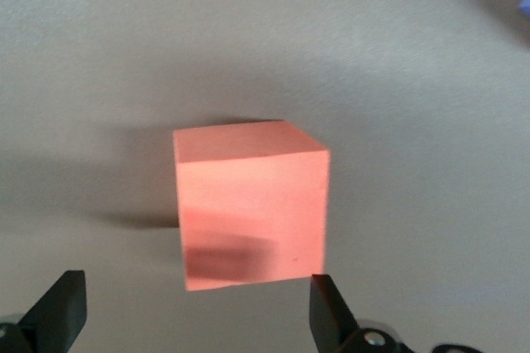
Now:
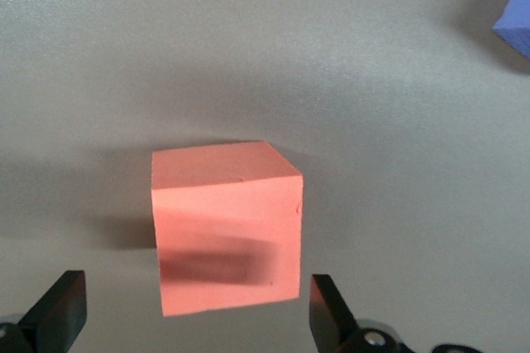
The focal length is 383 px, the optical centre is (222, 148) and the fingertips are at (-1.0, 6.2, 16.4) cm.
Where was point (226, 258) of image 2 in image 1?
[250, 233]
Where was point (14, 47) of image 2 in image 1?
[30, 34]
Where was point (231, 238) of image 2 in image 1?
[255, 214]
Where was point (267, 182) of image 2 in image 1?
[293, 157]
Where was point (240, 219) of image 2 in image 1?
[264, 194]
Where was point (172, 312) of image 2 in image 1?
[196, 287]
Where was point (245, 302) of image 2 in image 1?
[269, 278]
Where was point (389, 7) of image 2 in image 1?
out of view
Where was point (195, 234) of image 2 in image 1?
[219, 208]
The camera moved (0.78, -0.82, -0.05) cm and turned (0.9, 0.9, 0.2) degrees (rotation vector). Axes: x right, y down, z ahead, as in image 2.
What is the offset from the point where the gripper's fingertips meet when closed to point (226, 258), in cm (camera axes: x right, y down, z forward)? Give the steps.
In image 1: (250, 233)
Lens distortion: small
With the camera's turn undone = (250, 233) rotated by (-0.9, -0.9, -0.2) degrees = (244, 239)
Shift in y = 239 - 258 = -19 px
Pixels from centre = 239 - 148 = 91 px
Depth = (focal length * move down - pixels from centre * move ahead) / shift = (383 * (-0.82) - 91 * (-0.05)) / (-19) = (-314.06 - (-4.55)) / (-19) = -309.51 / (-19) = 16.3 cm
Right of the camera = (x - centre x) * depth / focal length = (226 - 222) * 16.3 / 383 = 0.2 cm
Down from the camera = (y - centre y) * depth / focal length = (258 - 148) * 16.3 / 383 = 4.7 cm
Offset = (right, down, depth) - fingertips = (0.2, 4.7, 16.3) - (-1.0, 6.2, 16.4) = (1.2, -1.5, -0.1) cm
Between the fingers? maybe
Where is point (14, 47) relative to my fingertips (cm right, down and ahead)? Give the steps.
In image 1: (30, 34)
Lens distortion: small
With the camera's turn undone = (30, 34) rotated by (-0.9, -0.9, -0.2) degrees = (23, 40)
Shift in x = 23 - 14 = 9 px, too small to triangulate
Estimated depth ≈ 18.1 cm
Right of the camera ≈ -10.0 cm
Down from the camera ≈ -4.8 cm
Offset = (right, down, depth) - fingertips = (-10.0, -4.8, 18.1) - (-1.0, 6.2, 16.4) = (-9.0, -11.0, 1.7) cm
Between the fingers? no
